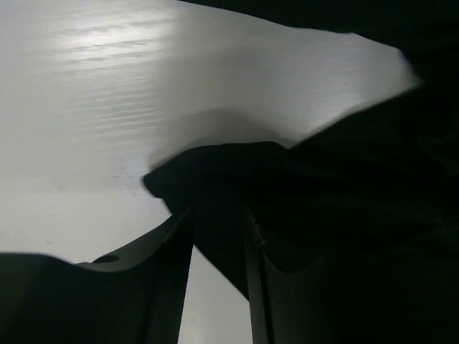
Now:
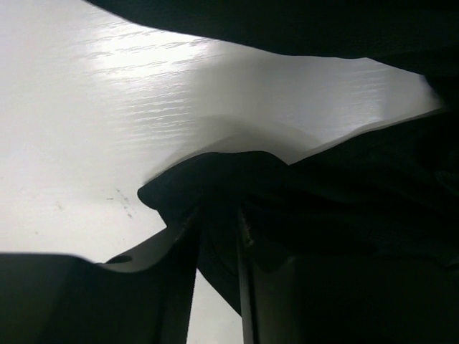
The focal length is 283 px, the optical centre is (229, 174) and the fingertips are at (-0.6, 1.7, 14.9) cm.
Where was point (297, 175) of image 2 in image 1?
[294, 162]
